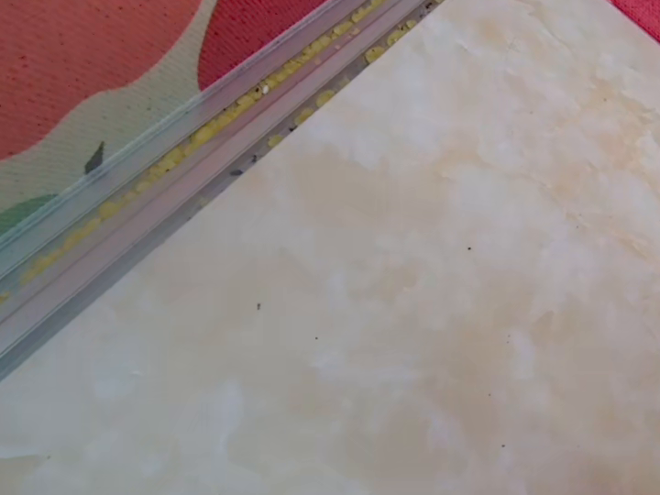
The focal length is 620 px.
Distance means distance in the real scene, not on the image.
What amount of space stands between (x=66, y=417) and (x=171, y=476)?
41mm

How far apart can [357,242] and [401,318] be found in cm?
4.1

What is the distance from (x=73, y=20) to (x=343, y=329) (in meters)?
0.157

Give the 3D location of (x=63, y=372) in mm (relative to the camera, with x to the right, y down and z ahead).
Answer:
(-91, 43, 252)

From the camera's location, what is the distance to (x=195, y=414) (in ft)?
0.824

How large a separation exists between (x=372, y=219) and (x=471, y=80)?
12.3 cm

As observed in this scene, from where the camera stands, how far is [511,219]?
325 millimetres

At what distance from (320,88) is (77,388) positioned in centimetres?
18.7

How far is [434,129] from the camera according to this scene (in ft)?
1.133

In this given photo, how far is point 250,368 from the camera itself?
0.863 feet

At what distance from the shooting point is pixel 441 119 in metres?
0.350

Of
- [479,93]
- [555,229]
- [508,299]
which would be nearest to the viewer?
[508,299]

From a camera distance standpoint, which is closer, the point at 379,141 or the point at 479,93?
the point at 379,141

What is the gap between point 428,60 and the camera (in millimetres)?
371

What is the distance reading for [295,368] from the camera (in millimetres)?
266

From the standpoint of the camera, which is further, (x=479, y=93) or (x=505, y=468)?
(x=479, y=93)

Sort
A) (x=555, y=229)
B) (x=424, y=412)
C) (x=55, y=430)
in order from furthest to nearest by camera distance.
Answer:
(x=555, y=229), (x=424, y=412), (x=55, y=430)

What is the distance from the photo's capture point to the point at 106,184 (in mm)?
331

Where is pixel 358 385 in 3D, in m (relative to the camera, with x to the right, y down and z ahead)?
(0.015, 0.056, 0.267)

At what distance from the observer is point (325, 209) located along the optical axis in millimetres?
307

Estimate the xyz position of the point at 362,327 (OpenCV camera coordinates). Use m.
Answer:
(0.017, 0.034, 0.279)

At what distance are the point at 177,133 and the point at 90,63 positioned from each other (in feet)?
0.205

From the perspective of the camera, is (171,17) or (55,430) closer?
(55,430)
